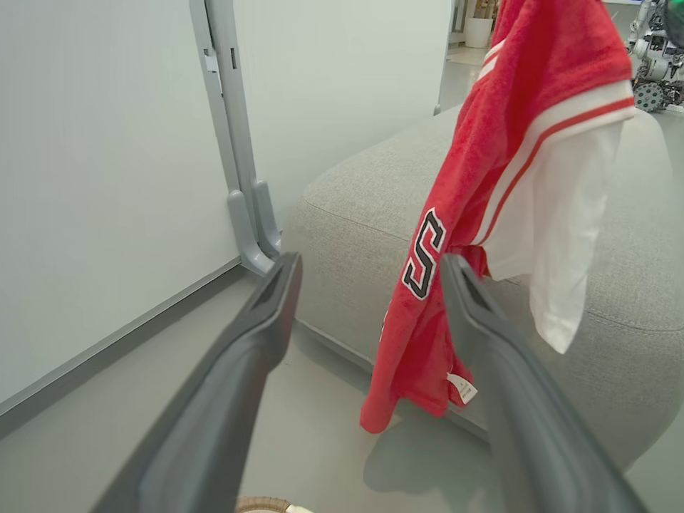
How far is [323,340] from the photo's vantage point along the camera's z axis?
2.066 ft

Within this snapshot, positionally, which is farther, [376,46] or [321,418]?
[376,46]

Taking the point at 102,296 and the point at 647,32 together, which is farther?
the point at 647,32

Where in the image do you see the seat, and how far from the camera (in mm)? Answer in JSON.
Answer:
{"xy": [361, 192], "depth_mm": 502}

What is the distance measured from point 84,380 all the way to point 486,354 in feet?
2.552

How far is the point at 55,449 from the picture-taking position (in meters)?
0.544

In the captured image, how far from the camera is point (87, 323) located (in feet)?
1.957

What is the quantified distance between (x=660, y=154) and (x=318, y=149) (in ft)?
2.559

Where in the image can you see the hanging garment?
(531, 85)

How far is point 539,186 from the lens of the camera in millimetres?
176

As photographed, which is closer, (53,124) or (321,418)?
(53,124)

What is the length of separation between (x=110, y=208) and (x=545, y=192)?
0.614 m

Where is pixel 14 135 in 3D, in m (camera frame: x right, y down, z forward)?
(-0.413, -0.152, 0.435)

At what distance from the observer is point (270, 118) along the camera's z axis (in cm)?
75.4

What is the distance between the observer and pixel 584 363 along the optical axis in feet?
1.115

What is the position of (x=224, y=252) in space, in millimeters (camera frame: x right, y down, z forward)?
(-258, -10, 787)

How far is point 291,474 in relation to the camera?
1.705 feet

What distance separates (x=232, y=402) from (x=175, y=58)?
65.0 centimetres

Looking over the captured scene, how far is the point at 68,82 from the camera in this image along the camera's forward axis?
0.458 m
